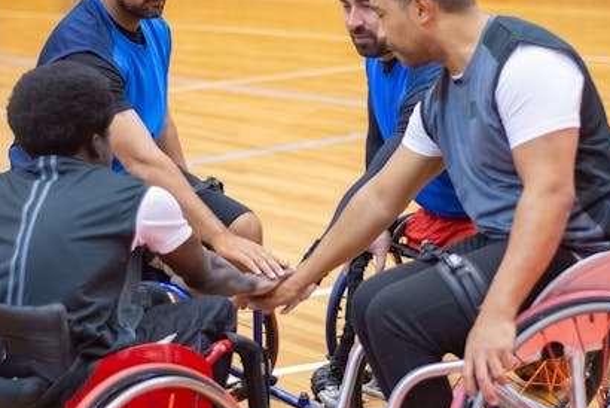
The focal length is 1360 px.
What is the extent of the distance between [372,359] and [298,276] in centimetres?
39

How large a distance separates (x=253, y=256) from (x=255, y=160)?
3.79 m

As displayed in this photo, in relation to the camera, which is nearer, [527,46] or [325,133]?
[527,46]

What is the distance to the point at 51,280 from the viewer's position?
2336 millimetres

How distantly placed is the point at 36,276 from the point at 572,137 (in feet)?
3.12

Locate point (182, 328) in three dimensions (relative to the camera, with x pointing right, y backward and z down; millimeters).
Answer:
(-228, -2533, 231)

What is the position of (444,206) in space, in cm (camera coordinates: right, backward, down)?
(33, -324, 1)

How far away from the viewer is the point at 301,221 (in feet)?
18.0

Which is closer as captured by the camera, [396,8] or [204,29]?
[396,8]

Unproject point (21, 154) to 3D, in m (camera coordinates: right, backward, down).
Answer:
(-0.67, -3.25, -0.12)

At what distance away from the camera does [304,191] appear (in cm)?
602

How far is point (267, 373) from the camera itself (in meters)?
2.94

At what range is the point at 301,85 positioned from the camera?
30.1 ft

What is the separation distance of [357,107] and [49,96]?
5838 mm

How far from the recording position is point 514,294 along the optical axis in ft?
7.57

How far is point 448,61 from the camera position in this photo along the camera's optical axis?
254 cm

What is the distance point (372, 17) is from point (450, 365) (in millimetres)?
1134

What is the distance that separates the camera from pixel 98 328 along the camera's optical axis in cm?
235

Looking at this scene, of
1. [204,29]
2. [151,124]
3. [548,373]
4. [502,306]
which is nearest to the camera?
[502,306]

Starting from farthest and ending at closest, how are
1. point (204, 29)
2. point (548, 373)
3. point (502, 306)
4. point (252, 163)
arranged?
point (204, 29), point (252, 163), point (548, 373), point (502, 306)

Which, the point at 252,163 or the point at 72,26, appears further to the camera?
the point at 252,163

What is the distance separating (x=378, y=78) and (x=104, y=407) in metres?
1.46

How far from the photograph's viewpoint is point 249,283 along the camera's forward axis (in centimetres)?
278
